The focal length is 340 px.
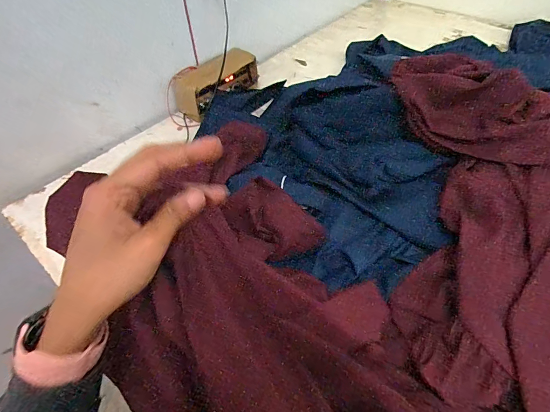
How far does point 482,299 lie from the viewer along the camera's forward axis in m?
0.349

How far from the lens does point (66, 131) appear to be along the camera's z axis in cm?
55.9

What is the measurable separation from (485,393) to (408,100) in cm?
35.8

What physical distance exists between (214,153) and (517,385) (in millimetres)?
347

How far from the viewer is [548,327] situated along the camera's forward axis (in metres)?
0.330

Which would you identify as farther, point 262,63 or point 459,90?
point 262,63

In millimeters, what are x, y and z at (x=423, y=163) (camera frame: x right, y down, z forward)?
(195, -56, 444)

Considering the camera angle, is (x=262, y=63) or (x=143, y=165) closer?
(x=143, y=165)

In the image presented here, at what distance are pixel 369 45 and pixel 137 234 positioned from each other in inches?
30.06

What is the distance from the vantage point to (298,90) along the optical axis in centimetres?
59.5

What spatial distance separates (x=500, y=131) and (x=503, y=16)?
0.845 meters

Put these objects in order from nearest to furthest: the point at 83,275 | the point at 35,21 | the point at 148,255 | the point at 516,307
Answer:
the point at 83,275
the point at 148,255
the point at 516,307
the point at 35,21

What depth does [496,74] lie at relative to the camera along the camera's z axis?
0.435 m

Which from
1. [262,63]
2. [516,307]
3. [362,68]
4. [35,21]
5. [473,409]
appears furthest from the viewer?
[262,63]

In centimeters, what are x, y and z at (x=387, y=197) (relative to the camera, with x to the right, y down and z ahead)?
(14.9, -1.1, 44.8)

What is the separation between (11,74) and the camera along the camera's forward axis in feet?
1.193

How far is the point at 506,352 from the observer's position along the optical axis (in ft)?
1.074

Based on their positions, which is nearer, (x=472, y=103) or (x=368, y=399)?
(x=368, y=399)

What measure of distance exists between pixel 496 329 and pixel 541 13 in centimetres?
103.7

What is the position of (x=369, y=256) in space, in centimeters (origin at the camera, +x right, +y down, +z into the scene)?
(11.8, 6.3, 42.3)

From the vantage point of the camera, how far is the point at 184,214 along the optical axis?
0.823 feet

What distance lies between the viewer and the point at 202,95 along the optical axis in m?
0.686

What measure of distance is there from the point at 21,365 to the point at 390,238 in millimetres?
384
